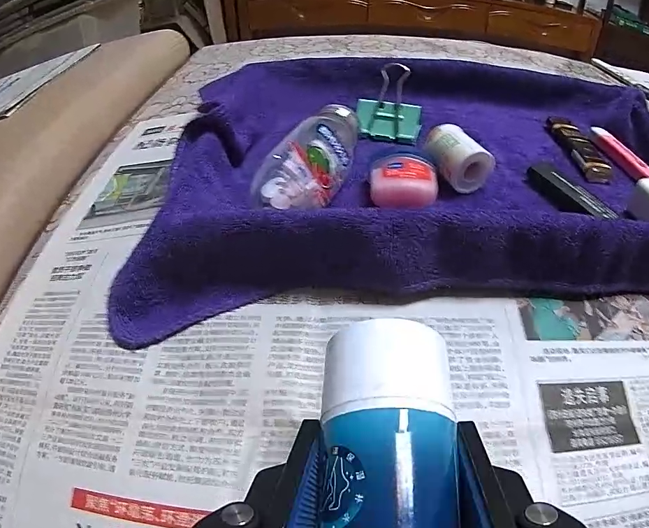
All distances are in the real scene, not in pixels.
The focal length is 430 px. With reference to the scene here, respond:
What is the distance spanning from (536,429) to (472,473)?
2.72 inches

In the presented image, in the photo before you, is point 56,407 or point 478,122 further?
point 478,122

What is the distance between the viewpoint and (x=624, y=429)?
129 millimetres

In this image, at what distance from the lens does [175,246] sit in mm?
174

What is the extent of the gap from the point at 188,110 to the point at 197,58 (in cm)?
18.4

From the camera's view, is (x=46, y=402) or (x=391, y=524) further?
(x=46, y=402)

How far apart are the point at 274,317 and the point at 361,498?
0.107m

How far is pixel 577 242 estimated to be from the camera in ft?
0.533

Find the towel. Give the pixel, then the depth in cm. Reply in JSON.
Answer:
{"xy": [443, 251], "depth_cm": 17.1}

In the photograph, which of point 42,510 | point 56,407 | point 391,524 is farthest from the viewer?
point 56,407

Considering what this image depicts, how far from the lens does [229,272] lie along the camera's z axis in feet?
0.596

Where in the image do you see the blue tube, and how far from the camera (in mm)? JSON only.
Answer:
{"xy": [390, 471], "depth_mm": 83}

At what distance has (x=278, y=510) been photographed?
0.247ft

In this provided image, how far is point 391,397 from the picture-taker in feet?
0.311

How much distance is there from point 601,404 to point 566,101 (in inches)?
10.98

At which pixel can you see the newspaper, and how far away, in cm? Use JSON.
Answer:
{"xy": [128, 412], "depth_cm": 15.3}

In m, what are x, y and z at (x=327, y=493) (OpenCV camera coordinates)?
(-0.001, 0.051, 0.087)

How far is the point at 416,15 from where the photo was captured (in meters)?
1.758

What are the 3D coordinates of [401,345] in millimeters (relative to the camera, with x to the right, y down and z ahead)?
(19, 20, 104)

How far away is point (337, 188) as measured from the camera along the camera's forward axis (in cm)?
22.4
